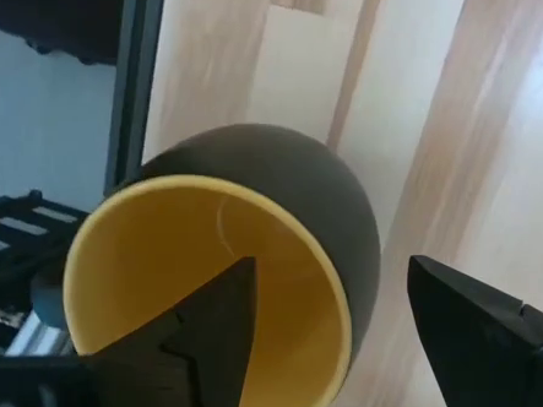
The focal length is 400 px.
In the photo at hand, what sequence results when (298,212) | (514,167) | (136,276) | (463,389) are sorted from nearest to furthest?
(463,389) → (298,212) → (136,276) → (514,167)

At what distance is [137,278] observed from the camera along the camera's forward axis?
14.6 cm

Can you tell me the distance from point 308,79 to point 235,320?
5.78 inches

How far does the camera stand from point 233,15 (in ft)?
0.65

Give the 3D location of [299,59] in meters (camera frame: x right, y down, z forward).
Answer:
(0.014, -0.072, 0.197)

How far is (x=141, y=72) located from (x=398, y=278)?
175 millimetres

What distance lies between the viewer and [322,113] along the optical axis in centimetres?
20.1

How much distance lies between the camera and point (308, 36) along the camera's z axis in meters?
0.19

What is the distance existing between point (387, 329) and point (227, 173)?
0.526 feet

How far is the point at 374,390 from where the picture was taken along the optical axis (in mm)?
232

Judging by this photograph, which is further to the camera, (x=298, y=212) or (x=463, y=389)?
(x=298, y=212)

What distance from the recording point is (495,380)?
6.6 centimetres

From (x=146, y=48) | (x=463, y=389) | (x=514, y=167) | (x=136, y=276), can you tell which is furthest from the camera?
(x=146, y=48)

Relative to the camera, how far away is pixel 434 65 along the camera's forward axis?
0.604 ft

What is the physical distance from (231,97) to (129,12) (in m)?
0.07

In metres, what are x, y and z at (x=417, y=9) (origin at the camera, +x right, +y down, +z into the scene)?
(0.068, -0.091, 0.180)

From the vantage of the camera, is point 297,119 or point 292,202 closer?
point 292,202

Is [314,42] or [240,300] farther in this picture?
[314,42]

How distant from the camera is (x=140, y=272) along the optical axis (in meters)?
0.15

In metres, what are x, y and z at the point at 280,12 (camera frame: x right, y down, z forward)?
(0.004, -0.094, 0.194)

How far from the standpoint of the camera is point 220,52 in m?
0.20
